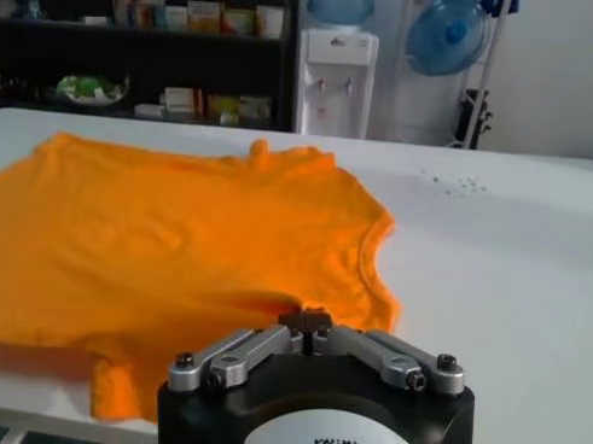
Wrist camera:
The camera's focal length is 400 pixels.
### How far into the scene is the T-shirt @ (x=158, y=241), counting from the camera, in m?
0.440 m

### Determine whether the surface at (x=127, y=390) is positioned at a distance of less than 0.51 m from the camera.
yes

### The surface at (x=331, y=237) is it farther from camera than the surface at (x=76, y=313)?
yes

